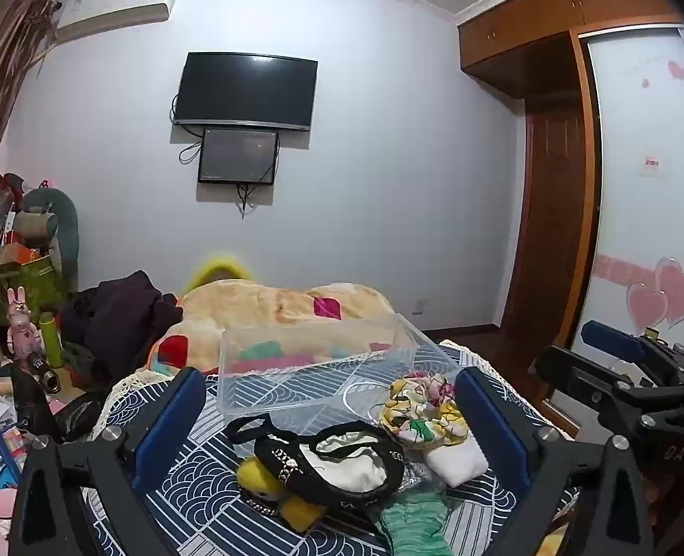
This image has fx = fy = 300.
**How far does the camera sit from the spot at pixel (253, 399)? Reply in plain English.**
Close to 34.8 cm.

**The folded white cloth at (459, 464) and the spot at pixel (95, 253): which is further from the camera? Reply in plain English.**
The spot at pixel (95, 253) is farther.

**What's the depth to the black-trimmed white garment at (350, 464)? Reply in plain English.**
20.2 cm or so.

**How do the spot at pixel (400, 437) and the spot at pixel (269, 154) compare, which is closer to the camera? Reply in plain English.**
The spot at pixel (400, 437) sits closer.

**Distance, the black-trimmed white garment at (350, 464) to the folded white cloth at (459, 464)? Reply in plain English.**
About 9.5 cm apart.

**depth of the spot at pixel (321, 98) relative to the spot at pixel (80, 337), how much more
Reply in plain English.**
Approximately 92.7 cm.

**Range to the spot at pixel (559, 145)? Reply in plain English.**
166.2 cm, roughly.

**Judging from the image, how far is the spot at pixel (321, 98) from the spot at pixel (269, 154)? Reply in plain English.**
Approximately 47.6 cm.

